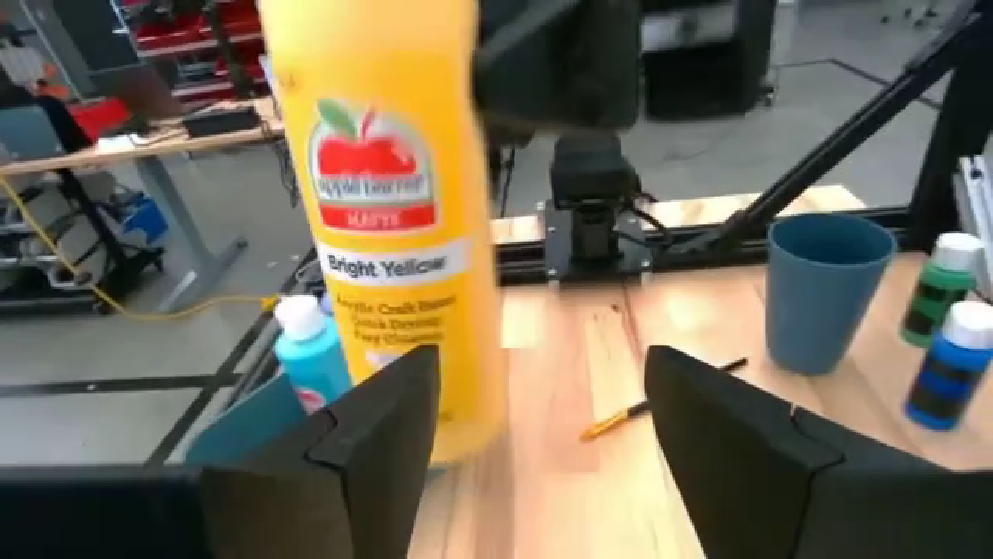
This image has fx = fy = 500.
<question>to get to the tall yellow bottle, which way does the gripper go and how far on each axis
a. right 1.6 inches, down 2.6 inches and forward 1.0 inches
b. left 1.6 inches, down 2.6 inches and forward 1.0 inches
c. left 1.6 inches, up 2.6 inches and forward 1.0 inches
d. right 1.6 inches, up 2.6 inches and forward 1.0 inches</question>
<answer>c</answer>
<question>Which is nearer the gripper: the cap located at [298, 312], or the blue cup located at [832, 249]?
a. the blue cup
b. the cap</question>
<answer>b</answer>
